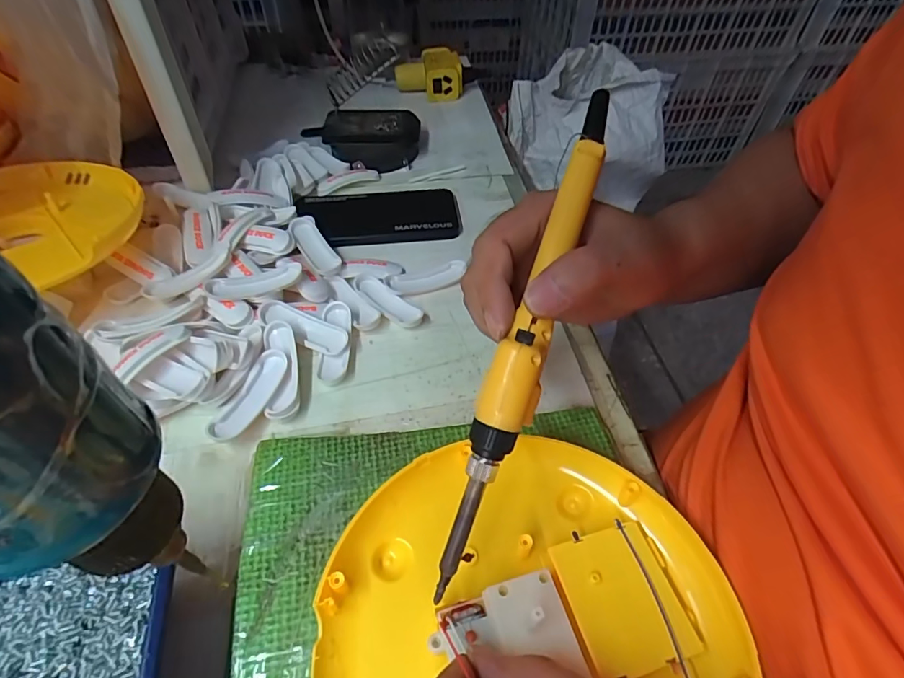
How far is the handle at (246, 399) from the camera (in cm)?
31.2
